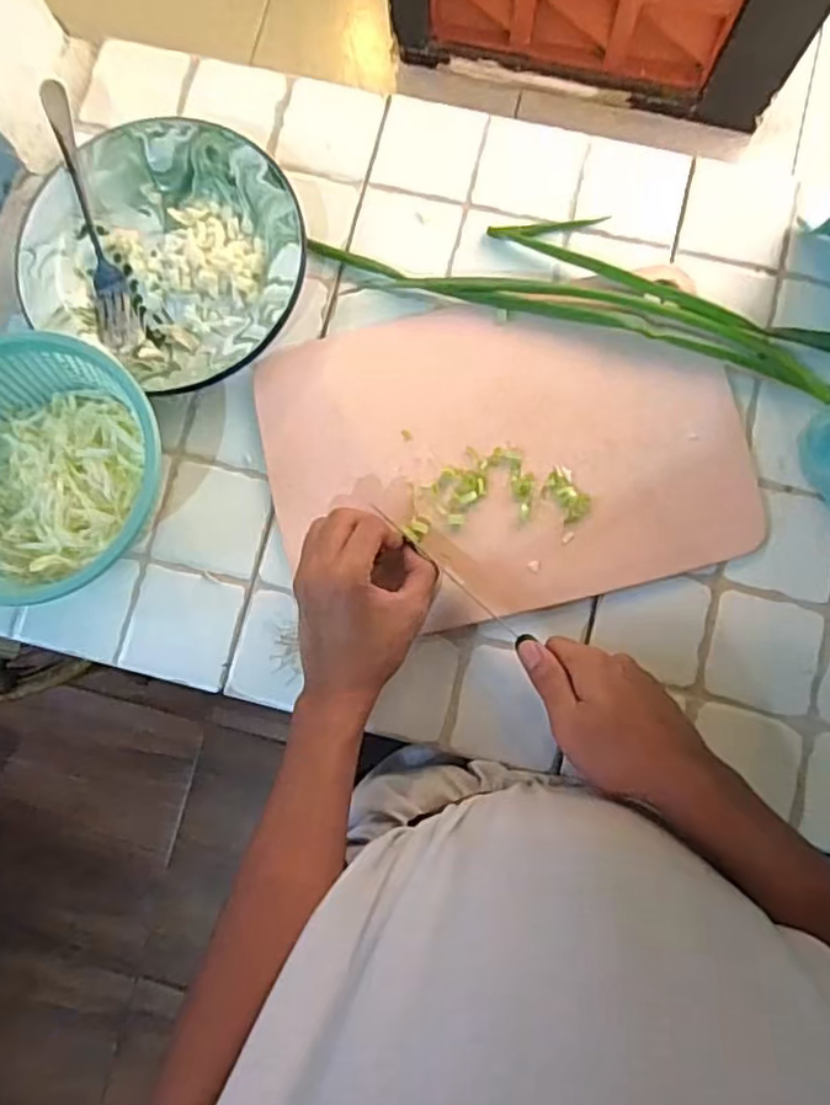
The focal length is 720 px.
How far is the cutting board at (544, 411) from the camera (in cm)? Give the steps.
Edge pixels: (272, 508), (738, 404)
Actual size ~ 35.7 cm
Apparent size = sqrt((738 - 272)**2 + (508 - 404)**2) = 477 px
Distance from the camera = focal length * actual size / apparent size = 720 * 35.7 / 477 = 53.9 cm
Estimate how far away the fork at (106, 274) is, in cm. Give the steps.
Edge pixels: (58, 81), (125, 352)
Actual size ~ 21.5 cm
Apparent size = sqrt((125 - 58)**2 + (352 - 81)**2) = 279 px
Distance from the camera = focal length * actual size / apparent size = 720 * 21.5 / 279 = 55.5 cm
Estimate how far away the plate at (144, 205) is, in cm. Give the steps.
Edge pixels: (14, 256), (307, 256)
Actual size ~ 22.4 cm
Apparent size = 307 - 14 = 293 px
Distance from the camera = focal length * actual size / apparent size = 720 * 22.4 / 293 = 55.0 cm
